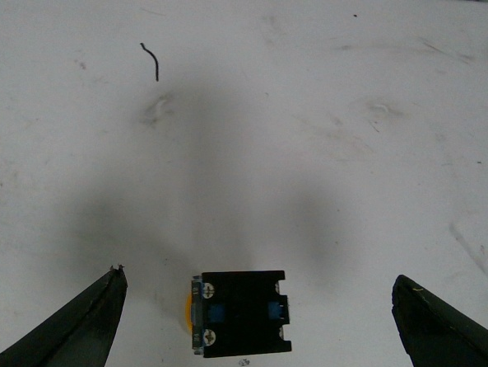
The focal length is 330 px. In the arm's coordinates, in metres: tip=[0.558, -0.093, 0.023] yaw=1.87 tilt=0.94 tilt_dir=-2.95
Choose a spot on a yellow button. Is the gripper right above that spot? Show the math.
Yellow button: at (241, 314)
Going straight down, the gripper lands at: (240, 282)
Offset right in the picture ≈ 0.000 m
Offset up in the picture ≈ -0.010 m
Picture right, in the arm's axes = (cos(yaw), sin(yaw)) = (cos(1.87), sin(1.87)) = (-0.295, 0.956)
Picture up, in the arm's axes = (-sin(yaw), cos(yaw)) = (-0.956, -0.295)
Move = offset right × picture right + offset up × picture up = 0.000 × (-0.295, 0.956) + (-0.010) × (-0.956, -0.295) = (0.010, 0.003) m
New position = tip + move = (0.558, -0.093) + (0.010, 0.003) = (0.568, -0.090) m
Distance to move = √(0.010² + 0.003²) = 0.010 m
Lined up (within 0.02 m)? 0.010 < 0.02, so yes
